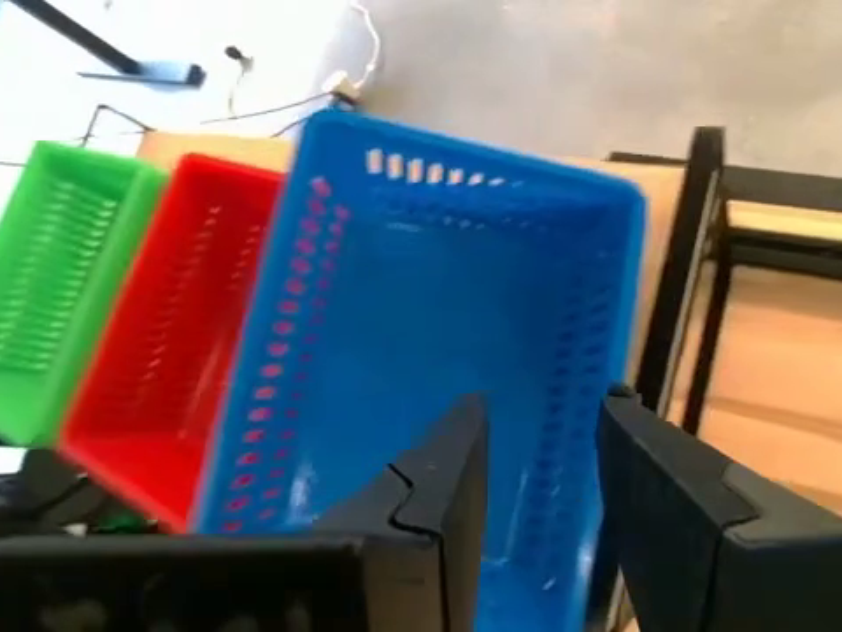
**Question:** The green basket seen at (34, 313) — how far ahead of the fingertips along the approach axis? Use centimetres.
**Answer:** 23.4 cm

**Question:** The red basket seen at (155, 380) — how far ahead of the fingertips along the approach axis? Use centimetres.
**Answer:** 16.8 cm

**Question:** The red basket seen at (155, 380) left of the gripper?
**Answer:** yes

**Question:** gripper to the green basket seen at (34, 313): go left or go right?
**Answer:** left

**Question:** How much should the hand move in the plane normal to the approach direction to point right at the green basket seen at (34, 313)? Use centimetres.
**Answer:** left 30.0 cm; down 6.5 cm

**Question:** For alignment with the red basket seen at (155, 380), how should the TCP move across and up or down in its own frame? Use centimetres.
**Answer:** left 18.8 cm; down 7.8 cm

